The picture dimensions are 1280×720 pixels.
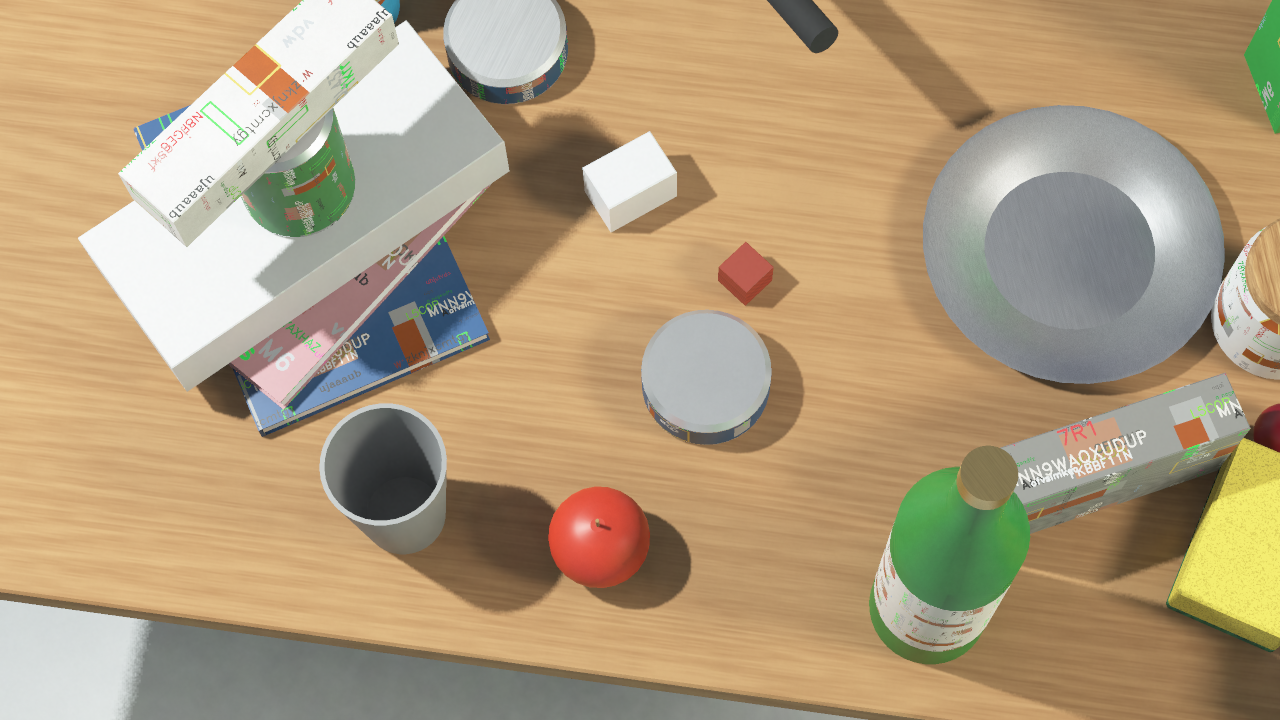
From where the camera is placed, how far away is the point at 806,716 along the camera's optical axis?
215.9 centimetres

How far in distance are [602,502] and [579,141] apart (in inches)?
11.08

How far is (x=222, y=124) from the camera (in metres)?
1.32

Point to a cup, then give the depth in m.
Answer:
[388, 475], 1.476 m

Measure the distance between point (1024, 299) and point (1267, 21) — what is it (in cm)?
24.9

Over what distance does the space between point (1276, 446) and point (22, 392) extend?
82.4cm

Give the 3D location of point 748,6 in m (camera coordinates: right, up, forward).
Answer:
(0.077, 0.250, 1.599)

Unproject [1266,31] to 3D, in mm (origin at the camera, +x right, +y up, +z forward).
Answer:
(423, 222, 1528)

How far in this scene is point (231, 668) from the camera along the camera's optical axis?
2.18m

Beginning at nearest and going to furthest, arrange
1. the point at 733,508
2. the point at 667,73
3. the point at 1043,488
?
the point at 1043,488, the point at 733,508, the point at 667,73

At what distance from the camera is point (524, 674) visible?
2.18 m

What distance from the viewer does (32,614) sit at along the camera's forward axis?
2.20 meters

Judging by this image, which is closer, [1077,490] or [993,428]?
[1077,490]

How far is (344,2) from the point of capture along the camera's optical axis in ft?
4.43

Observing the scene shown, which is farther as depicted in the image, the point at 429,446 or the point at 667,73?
the point at 667,73

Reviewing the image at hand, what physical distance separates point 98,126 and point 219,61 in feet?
0.31

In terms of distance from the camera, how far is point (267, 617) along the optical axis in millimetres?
1458

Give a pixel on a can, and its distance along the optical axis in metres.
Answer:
(706, 377), 1.471 metres

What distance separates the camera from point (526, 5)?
1562mm
